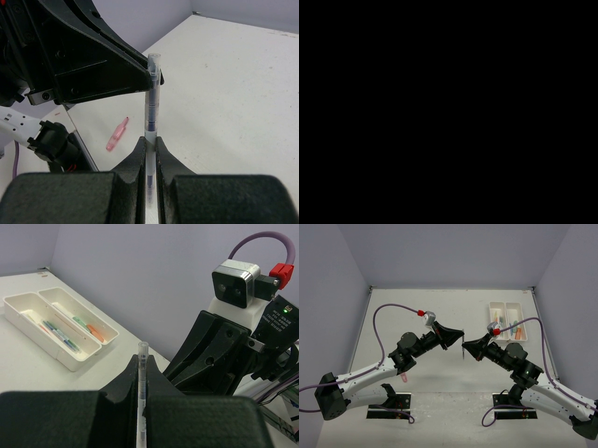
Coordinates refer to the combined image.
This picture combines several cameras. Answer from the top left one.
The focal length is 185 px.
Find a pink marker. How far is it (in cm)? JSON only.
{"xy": [117, 134], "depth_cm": 54.2}
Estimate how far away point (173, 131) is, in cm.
49.0
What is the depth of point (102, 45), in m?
0.120
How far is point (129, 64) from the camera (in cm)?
11.7
